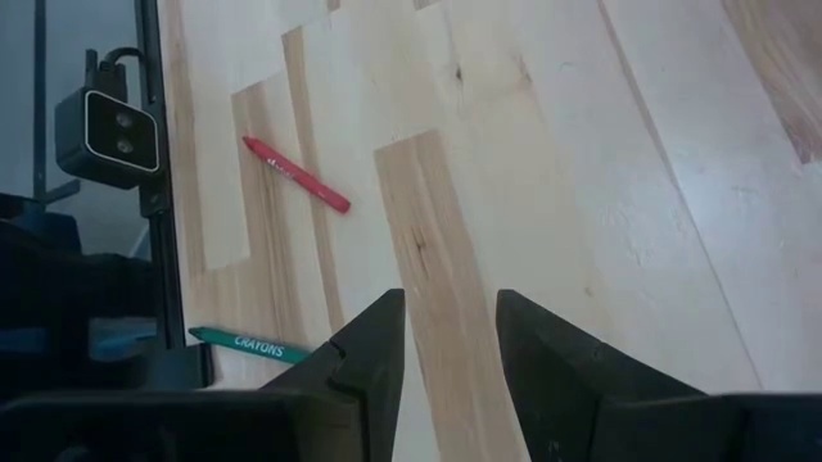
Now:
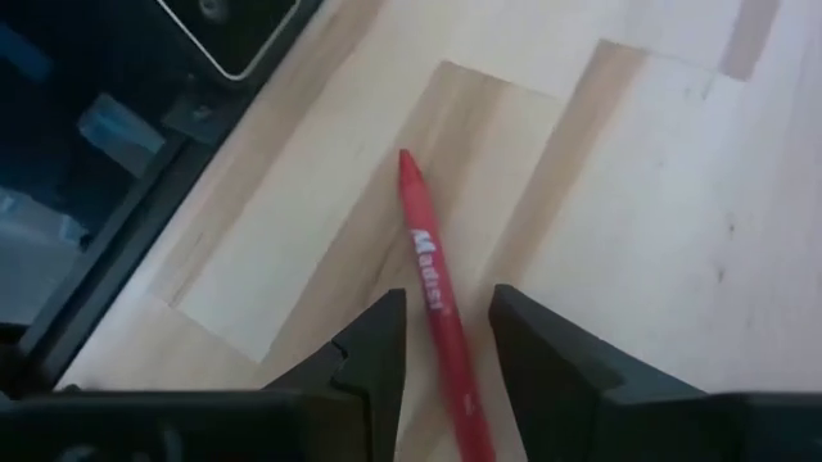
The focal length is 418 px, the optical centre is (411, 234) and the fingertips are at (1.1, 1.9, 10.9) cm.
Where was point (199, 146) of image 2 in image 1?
[165, 211]
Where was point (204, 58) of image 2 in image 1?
[138, 168]
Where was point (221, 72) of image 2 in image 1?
[148, 170]
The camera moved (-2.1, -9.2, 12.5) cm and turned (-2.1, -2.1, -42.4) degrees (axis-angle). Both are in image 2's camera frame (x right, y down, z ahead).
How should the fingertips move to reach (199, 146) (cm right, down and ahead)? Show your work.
Same point in image 1: (165, 211)
Lens distortion: small
Corrected for the turn = (165, 211) rotated by (2.1, 2.1, 42.4) degrees = (266, 44)
Parallax in y = 44 − 146 = -102 px
Pixels from centre = 44 − 234 = -190 px
Depth = (focal length × move down − pixels from centre × move ahead) ÷ parallax = (418 × (-9.2) − (-190) × 12.5) ÷ (-102) = (-3845.6 − (-2375)) ÷ (-102) = -1470.6 ÷ (-102) = 14.4 cm
Right of the camera = (x − centre x) × depth ÷ focal length = (199 − 411) × 14.4 ÷ 418 = -7.3 cm
Down from the camera = (y − centre y) × depth ÷ focal length = (146 − 234) × 14.4 ÷ 418 = -3.0 cm
Offset = (right, down, depth) − fingertips = (-7.3, -3.0, 14.4) − (1.1, 1.9, 10.9) = (-8.4, -4.9, 3.5) cm
Between the fingers? no
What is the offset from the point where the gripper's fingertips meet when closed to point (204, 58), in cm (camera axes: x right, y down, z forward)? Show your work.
Same point in image 1: (138, 168)
Lens distortion: small
Corrected for the turn = (138, 168) rotated by (2.1, 2.1, 42.4) degrees = (274, -6)
Parallax in x = 274 − 204 = 70 px
Pixels from centre = 274 − 411 = -137 px
Depth = (focal length × move right − pixels from centre × move ahead) ÷ parallax = (418 × (-2.1) − (-137) × 12.5) ÷ 70 = (-877.8 − (-1712.5)) ÷ 70 = 834.7 ÷ 70 = 11.9 cm
Right of the camera = (x − centre x) × depth ÷ focal length = (204 − 411) × 11.9 ÷ 418 = -5.9 cm
Down from the camera = (y − centre y) × depth ÷ focal length = (58 − 234) × 11.9 ÷ 418 = -5.0 cm
Offset = (right, down, depth) − fingertips = (-5.9, -5.0, 11.9) − (1.1, 1.9, 10.9) = (-7.0, -6.9, 1.0) cm
Between the fingers? no
